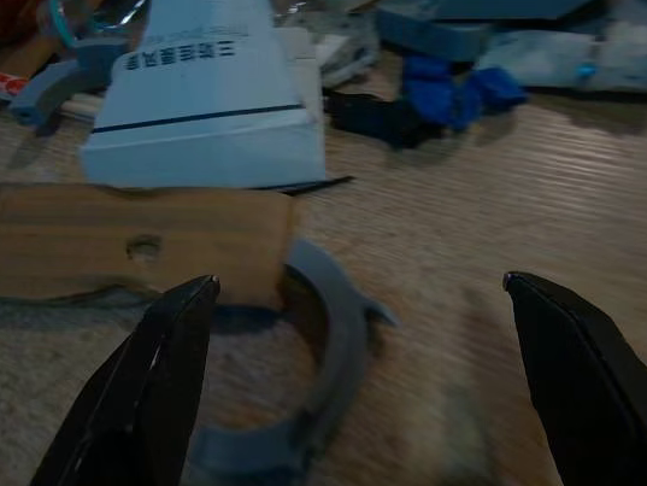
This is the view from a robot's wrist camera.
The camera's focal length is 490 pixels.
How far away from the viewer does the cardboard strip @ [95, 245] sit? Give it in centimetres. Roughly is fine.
15 centimetres
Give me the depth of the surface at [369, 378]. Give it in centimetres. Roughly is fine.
13 centimetres
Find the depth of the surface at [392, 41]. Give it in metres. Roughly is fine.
0.18 metres
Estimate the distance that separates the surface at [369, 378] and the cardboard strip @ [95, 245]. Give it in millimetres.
93 millimetres
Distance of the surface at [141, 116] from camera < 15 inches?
Yes
